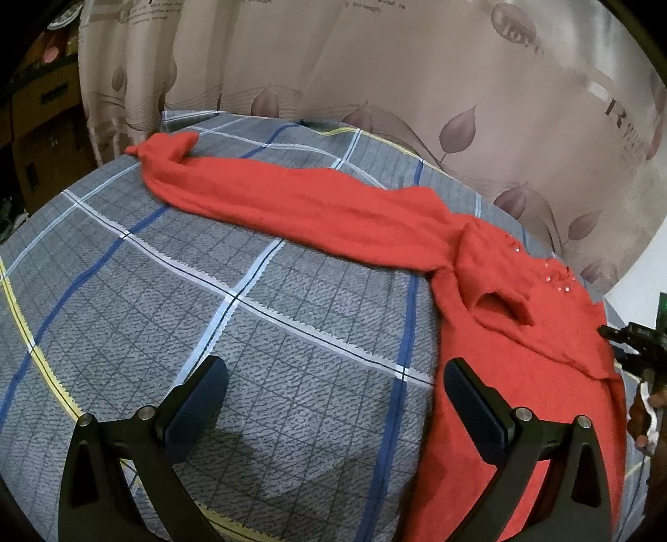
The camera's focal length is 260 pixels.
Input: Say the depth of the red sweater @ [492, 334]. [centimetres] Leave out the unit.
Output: 17.0
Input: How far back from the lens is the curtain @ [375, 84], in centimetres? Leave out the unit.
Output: 29.5
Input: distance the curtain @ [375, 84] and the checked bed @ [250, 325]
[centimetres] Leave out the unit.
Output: 37.1
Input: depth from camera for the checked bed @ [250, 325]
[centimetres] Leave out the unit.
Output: 13.3
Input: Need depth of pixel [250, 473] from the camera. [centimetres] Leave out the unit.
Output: 8.4
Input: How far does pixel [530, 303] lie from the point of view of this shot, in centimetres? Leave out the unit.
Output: 21.8
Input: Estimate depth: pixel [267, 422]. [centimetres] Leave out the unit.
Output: 10.3
